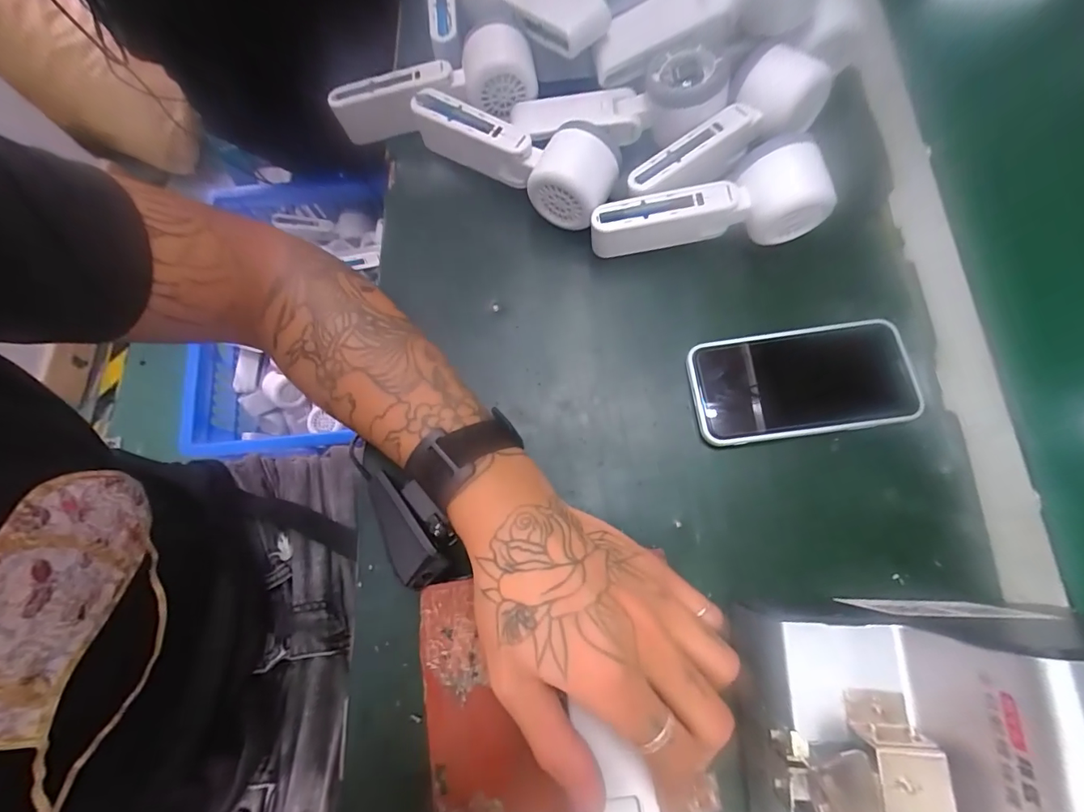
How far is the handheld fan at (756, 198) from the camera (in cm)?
34.3
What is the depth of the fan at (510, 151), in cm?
36.9
